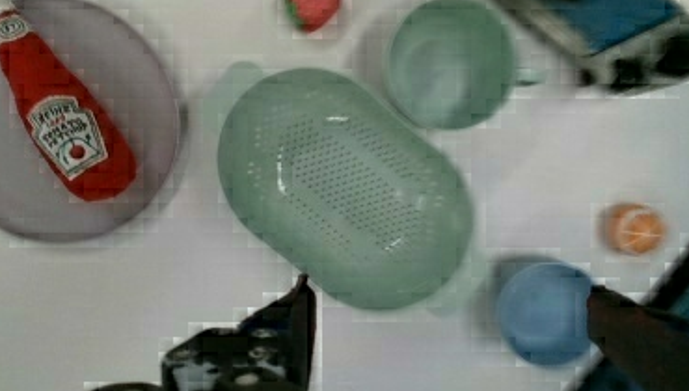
Is the point at 626,358 further away from the camera than the point at 261,142? Return a boolean.
false

Is the point at 243,166 further away from the camera than the point at 671,296? Return a boolean.
false

Is the point at 82,142 further away from the camera than the point at 295,352? Return a boolean.
true

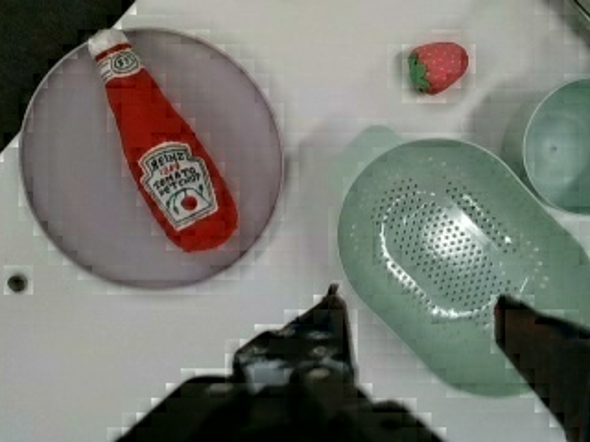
Is the point at 314,367 further away from the camera than the ketchup bottle located at 159,153? Return a boolean.
false

Is the point at 113,139 further away from the camera than the point at 225,398? Return a boolean.
true

Is the point at 279,372 further away from the camera than the point at 496,282? Return a boolean.
false

